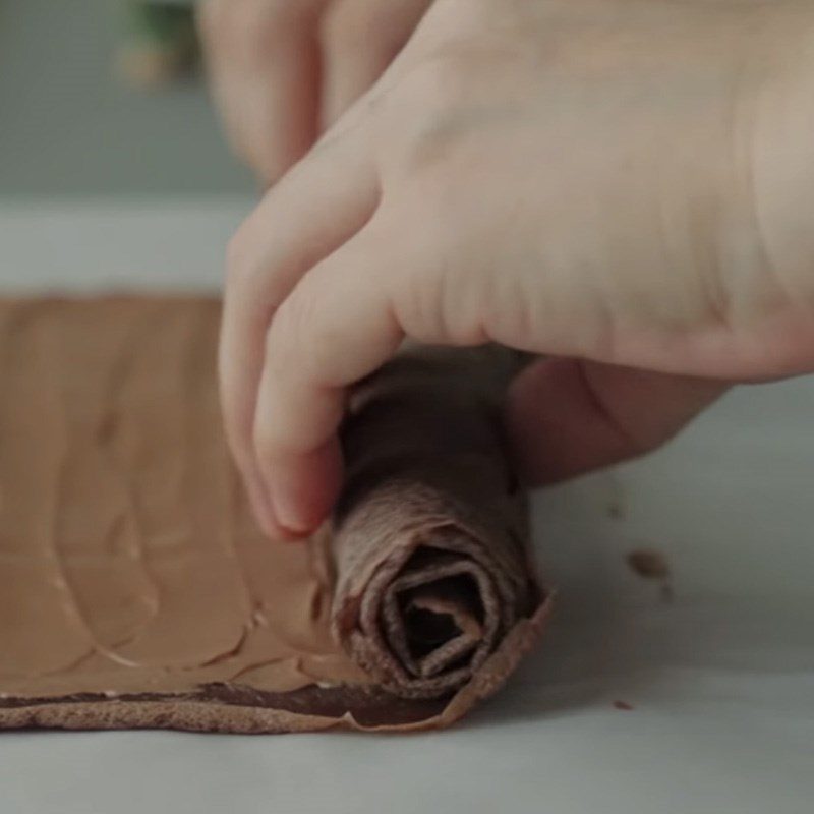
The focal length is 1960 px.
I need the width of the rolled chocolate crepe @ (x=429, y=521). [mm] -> 38
